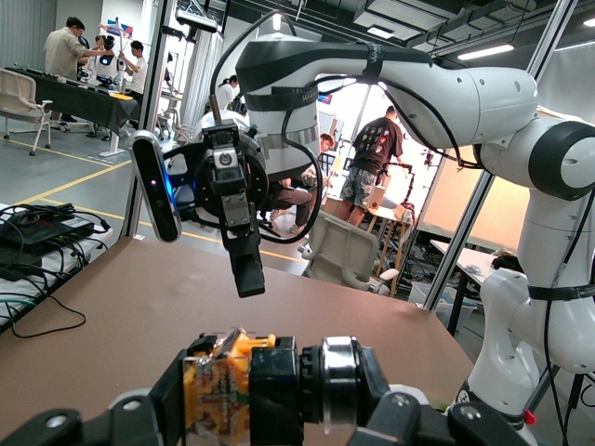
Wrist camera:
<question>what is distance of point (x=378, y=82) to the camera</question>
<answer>447 millimeters</answer>
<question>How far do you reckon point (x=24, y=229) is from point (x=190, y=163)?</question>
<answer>955 millimeters</answer>
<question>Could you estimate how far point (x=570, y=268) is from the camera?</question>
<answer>589 millimeters</answer>
